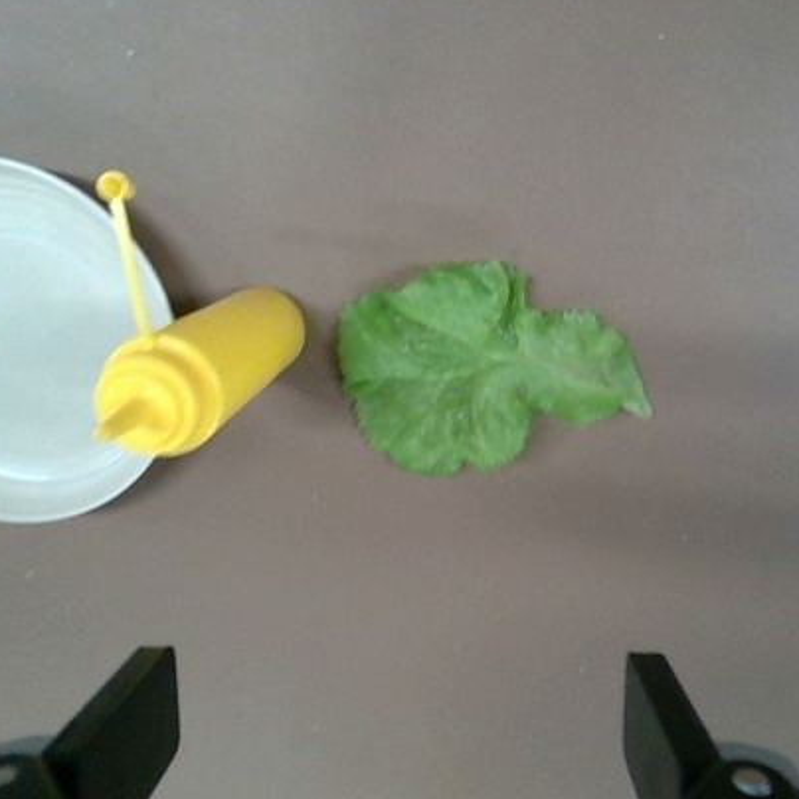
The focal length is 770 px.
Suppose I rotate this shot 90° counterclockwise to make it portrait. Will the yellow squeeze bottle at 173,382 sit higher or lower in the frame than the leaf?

Lower.

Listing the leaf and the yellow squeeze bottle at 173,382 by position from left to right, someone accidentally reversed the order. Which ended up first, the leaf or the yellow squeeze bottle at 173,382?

The leaf.

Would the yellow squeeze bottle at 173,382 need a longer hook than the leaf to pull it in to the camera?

No.

